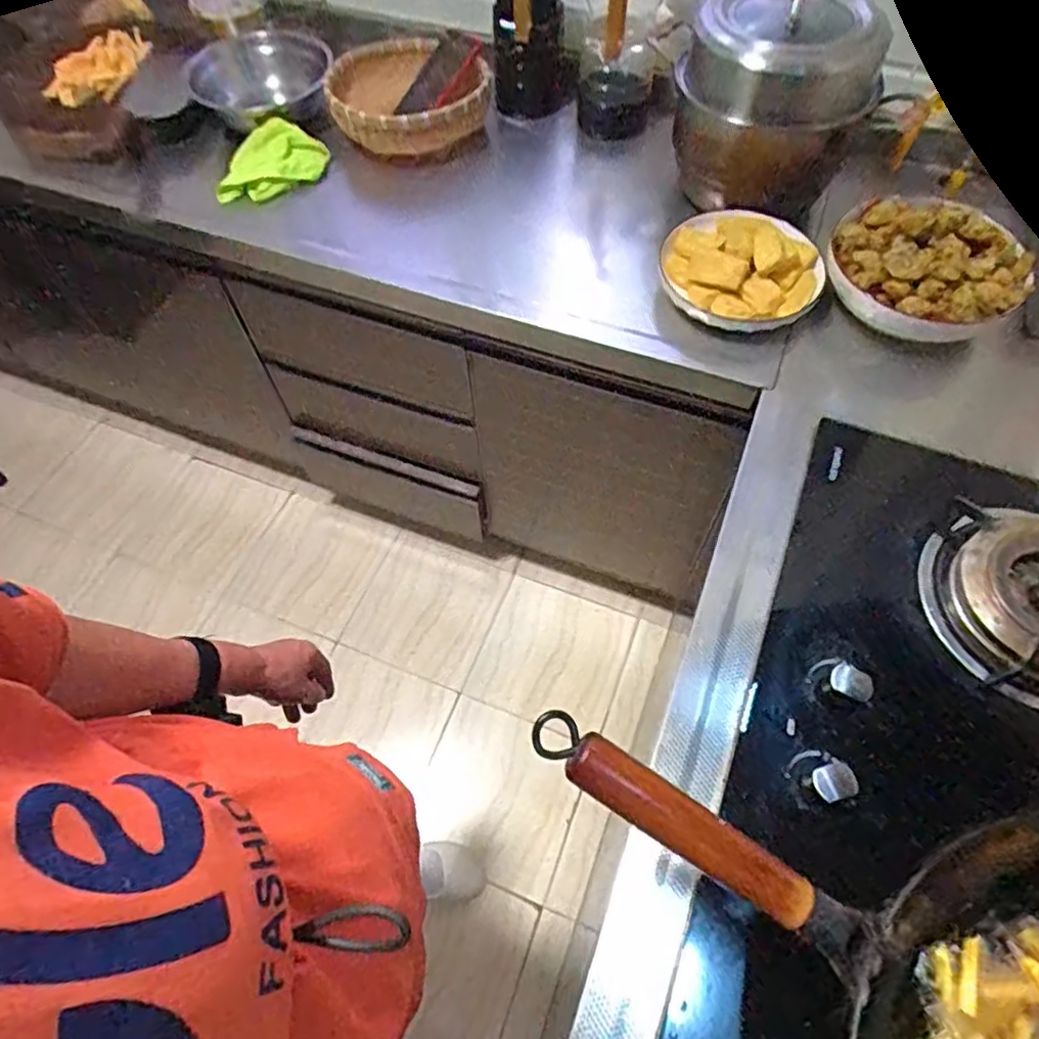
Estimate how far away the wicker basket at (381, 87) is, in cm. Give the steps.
Opposite edges: (323, 93), (492, 93)
Real size: about 24.8 cm
Apparent size = 492 - 323 = 169 px
Focal length: about 670 px
Distance from the camera = focal length * real size / apparent size = 670 * 24.8 / 169 = 98.3 cm
